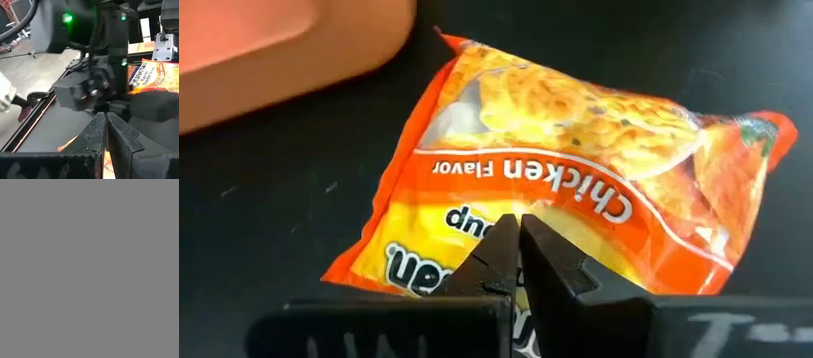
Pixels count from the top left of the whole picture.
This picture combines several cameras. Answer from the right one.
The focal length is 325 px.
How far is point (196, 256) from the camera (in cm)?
15.5
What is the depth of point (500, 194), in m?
0.114
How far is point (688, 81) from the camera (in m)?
0.145
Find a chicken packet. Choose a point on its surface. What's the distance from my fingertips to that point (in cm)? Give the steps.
Where the fingertips would meet: pixel (524, 233), depth ≈ 10.9 cm
Chicken packet: pixel (576, 215), depth ≈ 10.9 cm
Forward = object depth - fingertip depth = 10.9 - 10.9 = 0.0 cm
Right of the fingertips ≈ 1.8 cm
Down from the fingertips ≈ -0.6 cm
Distance = √(forward² + right² + down²) = √(0.0² + 1.8² + (-0.6)²) = 1.9 cm
